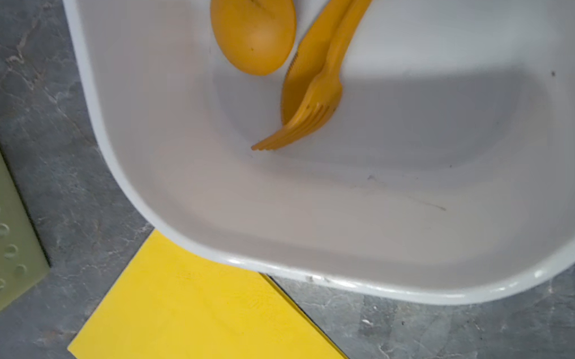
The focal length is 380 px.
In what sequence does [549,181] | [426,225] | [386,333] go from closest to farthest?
[549,181], [426,225], [386,333]

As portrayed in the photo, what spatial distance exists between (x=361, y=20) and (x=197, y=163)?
86mm

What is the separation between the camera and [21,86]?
0.786 feet

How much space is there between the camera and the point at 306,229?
147 millimetres

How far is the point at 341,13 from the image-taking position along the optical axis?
15.3 centimetres

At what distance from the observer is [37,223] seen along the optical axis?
28.1 centimetres

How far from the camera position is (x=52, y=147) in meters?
0.25

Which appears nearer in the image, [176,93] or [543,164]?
[543,164]

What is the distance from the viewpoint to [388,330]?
207 millimetres

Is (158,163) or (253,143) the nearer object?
(158,163)

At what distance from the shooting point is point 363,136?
0.17m

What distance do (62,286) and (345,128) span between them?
0.26 m

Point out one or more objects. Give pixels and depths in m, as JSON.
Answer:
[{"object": "fork", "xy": [315, 103], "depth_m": 0.158}, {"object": "white tub", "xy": [397, 290], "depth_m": 0.120}, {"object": "spoon", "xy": [253, 15], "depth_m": 0.155}]

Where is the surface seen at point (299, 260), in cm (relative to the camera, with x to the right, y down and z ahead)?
(0.5, 2.7, 13.3)

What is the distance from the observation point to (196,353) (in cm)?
26.7

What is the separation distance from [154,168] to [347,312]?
0.425ft

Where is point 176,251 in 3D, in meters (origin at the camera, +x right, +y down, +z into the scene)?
(-0.069, 0.042, 0.240)
